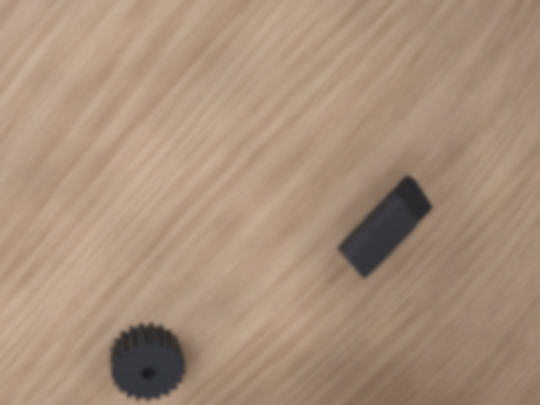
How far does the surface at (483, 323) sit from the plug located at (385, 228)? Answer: Approximately 12.0 centimetres
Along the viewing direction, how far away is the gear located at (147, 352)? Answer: Approximately 20.1 centimetres
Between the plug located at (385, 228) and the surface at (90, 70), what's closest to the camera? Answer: The surface at (90, 70)
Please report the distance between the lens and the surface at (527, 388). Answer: Approximately 33.3 centimetres
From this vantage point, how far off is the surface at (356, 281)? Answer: Approximately 24.4 centimetres
